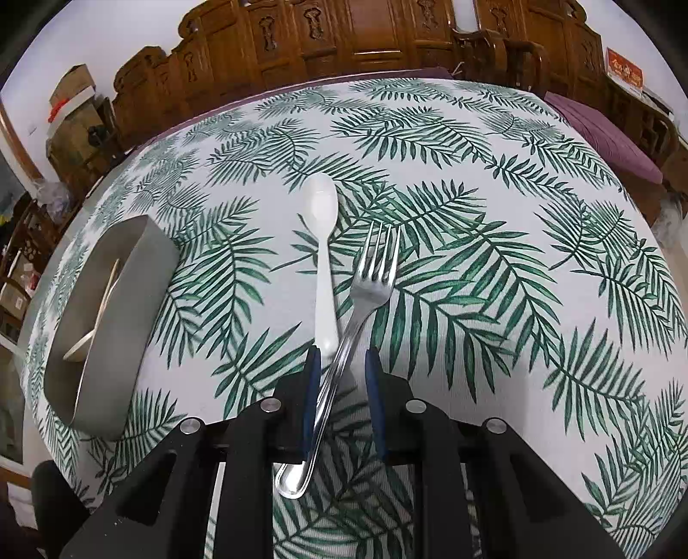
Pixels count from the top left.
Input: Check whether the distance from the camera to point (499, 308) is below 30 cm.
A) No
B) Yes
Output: B) Yes
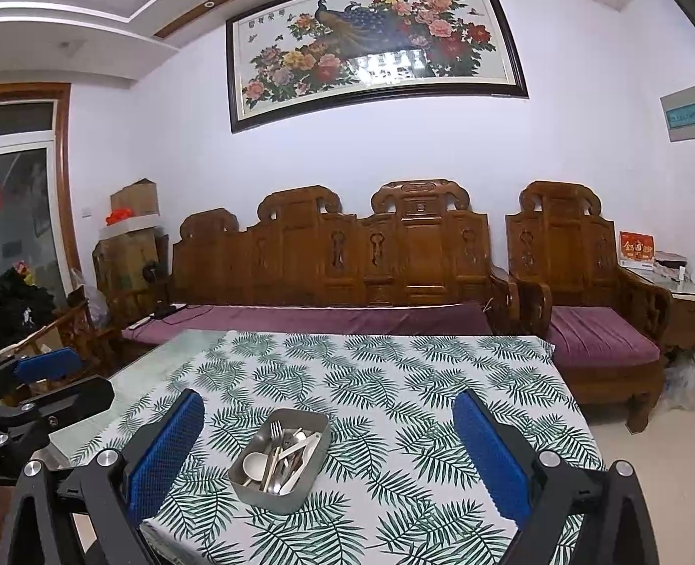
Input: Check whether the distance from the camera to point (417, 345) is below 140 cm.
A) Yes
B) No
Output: A) Yes
